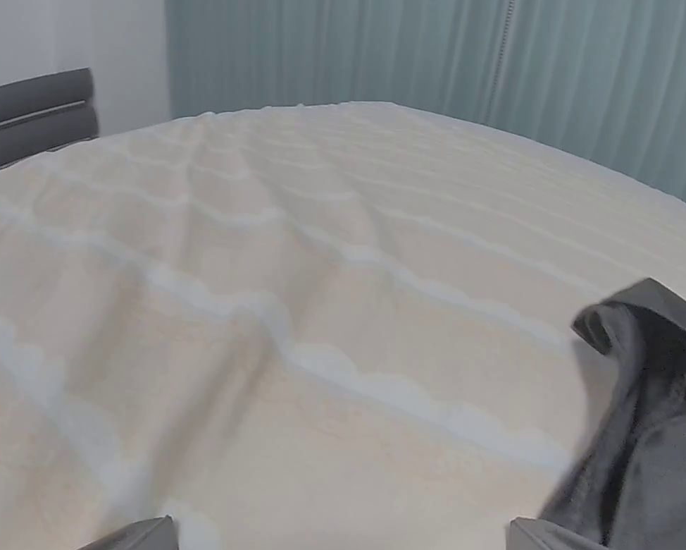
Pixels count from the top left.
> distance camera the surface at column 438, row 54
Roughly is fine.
Roughly 131 centimetres.
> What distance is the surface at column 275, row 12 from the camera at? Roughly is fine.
Roughly 150 centimetres.
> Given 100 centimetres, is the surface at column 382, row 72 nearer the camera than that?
Nope.
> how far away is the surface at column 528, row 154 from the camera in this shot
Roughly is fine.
Roughly 69 centimetres.
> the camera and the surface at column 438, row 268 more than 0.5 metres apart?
Nope.
